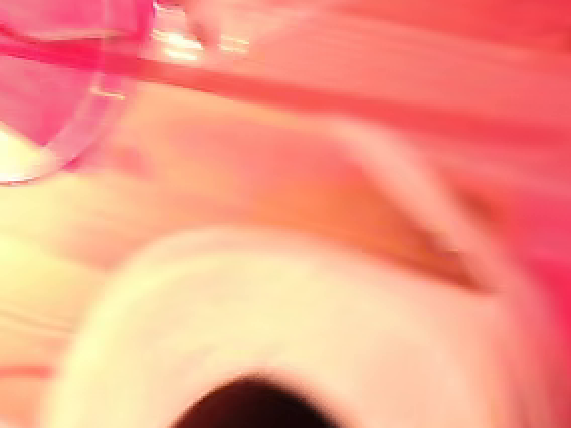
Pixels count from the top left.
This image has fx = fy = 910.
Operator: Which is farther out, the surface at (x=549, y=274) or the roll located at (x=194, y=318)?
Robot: surface at (x=549, y=274)
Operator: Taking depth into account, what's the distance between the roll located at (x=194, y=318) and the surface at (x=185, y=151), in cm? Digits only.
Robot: 24.7
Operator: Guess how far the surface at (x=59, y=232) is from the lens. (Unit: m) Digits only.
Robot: 0.442
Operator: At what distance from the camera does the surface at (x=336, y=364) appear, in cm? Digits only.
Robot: 17.7
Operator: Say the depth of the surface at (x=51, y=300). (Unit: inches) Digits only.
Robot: 17.3
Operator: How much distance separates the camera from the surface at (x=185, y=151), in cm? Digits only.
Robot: 42.5
